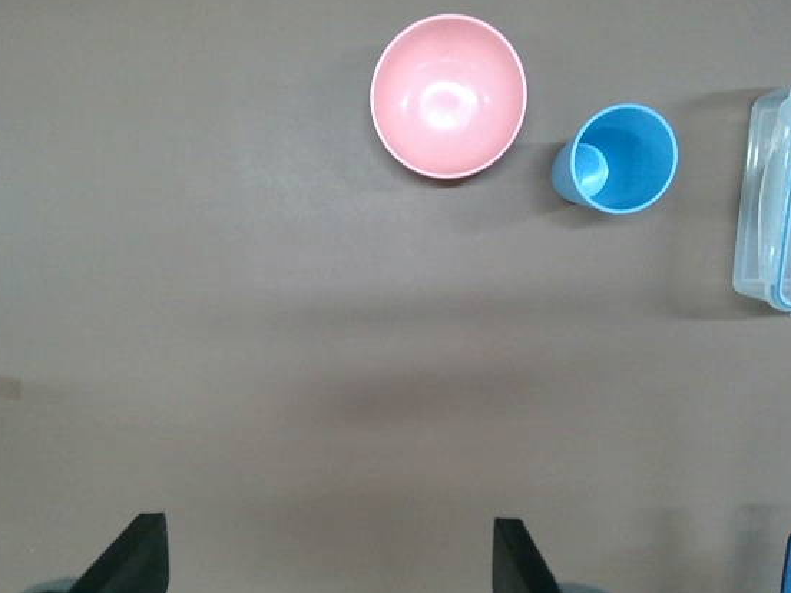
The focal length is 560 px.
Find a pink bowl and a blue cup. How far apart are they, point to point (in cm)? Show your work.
Pink bowl: at (449, 85), depth ≈ 51.0 cm
Blue cup: at (618, 166), depth ≈ 51.2 cm
Difference across the image ≈ 17.4 cm
Depth difference = 51.2 − 51.0 = 0.2 cm
Straight-line distance = √(difference across the image² + depth difference²) = √(17.4² + 0.2²) = 17.4 cm
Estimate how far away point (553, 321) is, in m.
0.561
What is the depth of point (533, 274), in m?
0.554
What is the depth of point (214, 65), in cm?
53.1
